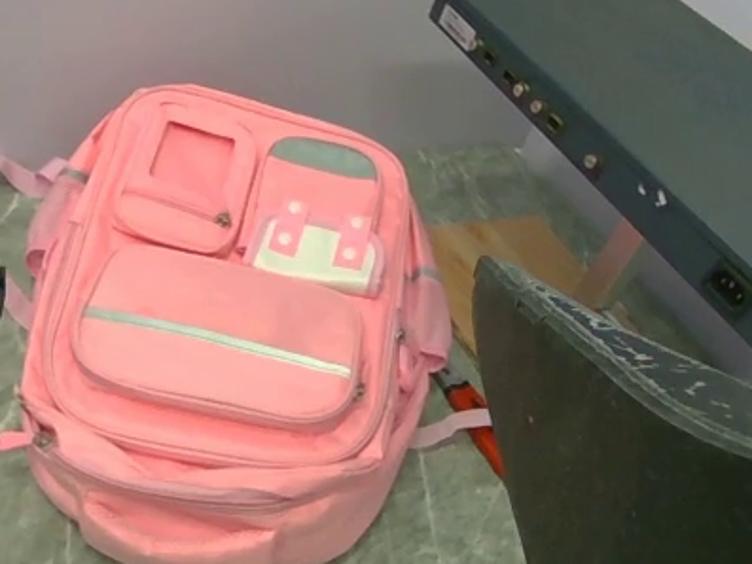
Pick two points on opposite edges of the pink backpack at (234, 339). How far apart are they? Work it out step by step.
True size: about 34.8 cm
Endpoints: (32, 308), (433, 370)
Size in pixels = sqrt((433 - 32)^2 + (370 - 308)^2) = 406 px
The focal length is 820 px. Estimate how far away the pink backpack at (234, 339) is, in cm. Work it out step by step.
Distance = focal length * true size / size in pixels = 820 * 34.8 / 406 = 70.3 cm
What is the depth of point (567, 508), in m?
0.10
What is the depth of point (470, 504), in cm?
68.5
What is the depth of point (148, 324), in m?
0.63
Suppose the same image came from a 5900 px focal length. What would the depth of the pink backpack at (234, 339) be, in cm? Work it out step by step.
Distance = focal length * true size / size in pixels = 5900 * 34.8 / 406 = 505.7 cm
